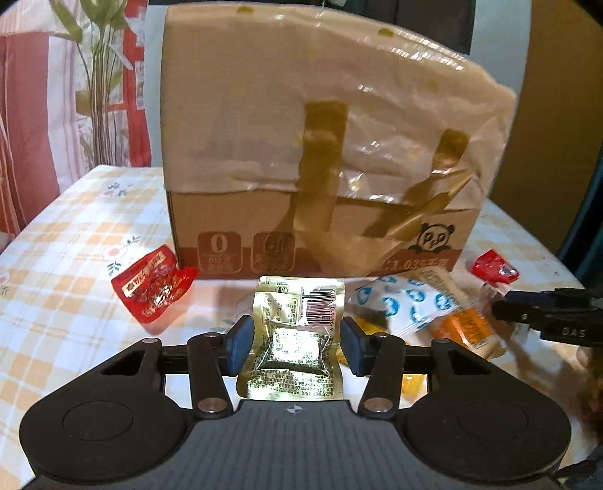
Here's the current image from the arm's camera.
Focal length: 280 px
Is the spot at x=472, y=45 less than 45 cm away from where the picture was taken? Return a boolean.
false
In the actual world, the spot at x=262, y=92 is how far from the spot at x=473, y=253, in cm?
about 34.4 cm
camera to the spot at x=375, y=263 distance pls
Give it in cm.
about 19.2 cm
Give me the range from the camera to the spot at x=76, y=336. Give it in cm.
about 17.2 cm
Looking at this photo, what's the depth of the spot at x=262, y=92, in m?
about 0.156 m
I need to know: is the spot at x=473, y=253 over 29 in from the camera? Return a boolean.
false
